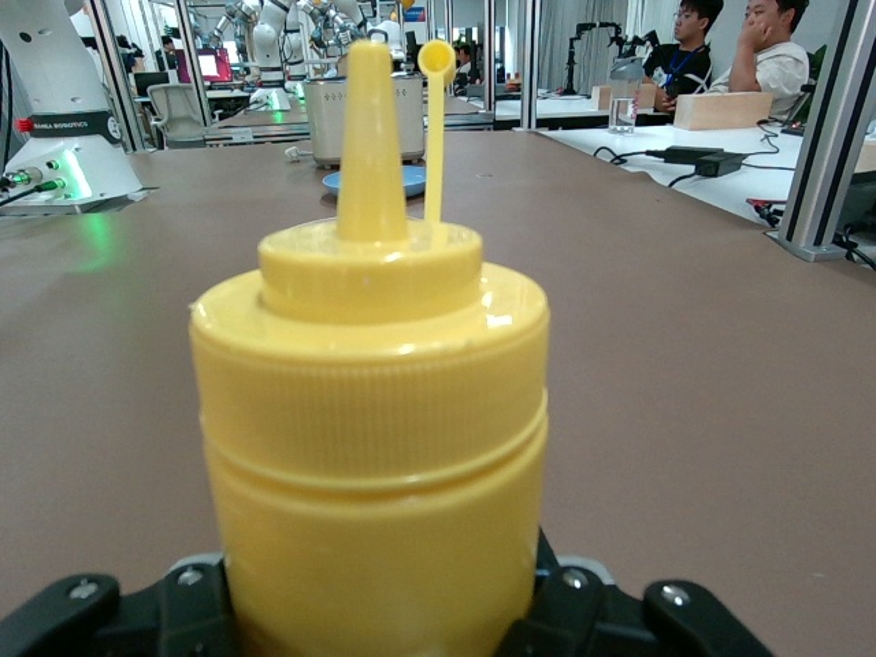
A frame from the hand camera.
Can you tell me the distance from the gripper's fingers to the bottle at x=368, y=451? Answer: 3.9in
